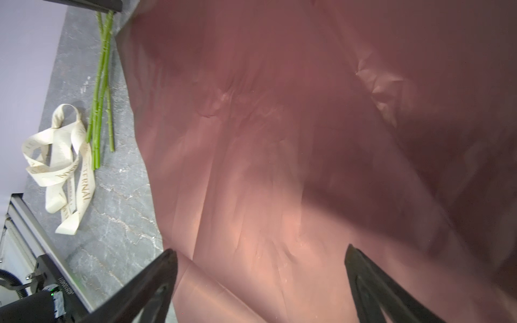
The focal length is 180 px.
Input: Forward gap along the tool axis between gripper tips and the cream printed ribbon at <61, 157>?
Output: 0.220 m
Input: With respect to the gripper, is the cream printed ribbon at <61, 157> located on the left or on the right?
Output: left
